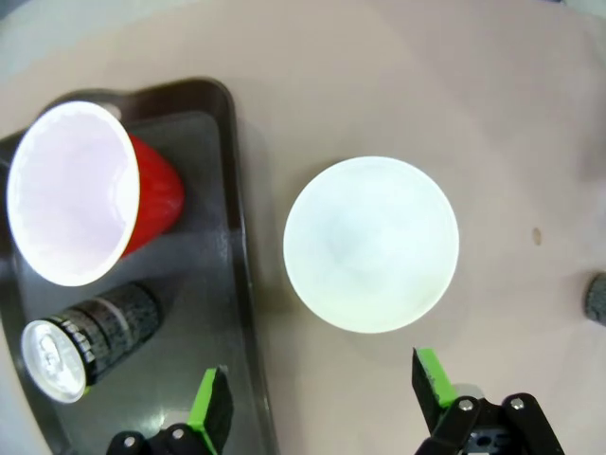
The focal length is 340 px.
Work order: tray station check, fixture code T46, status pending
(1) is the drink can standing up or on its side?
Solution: Lying on its side
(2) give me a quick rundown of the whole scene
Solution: A dark tray on the left holds a tipped red cup with a white inside and a black drink can. A round white item sits on the pale tabletop to the right of the tray. Two black gripper fingers with green pads come in from the bottom edge, and a small dark object is partly visible at the right edge.
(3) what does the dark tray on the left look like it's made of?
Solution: Dark metal, by the look of it
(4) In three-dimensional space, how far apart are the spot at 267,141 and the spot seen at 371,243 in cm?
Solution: 10.4
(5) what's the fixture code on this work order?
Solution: T46
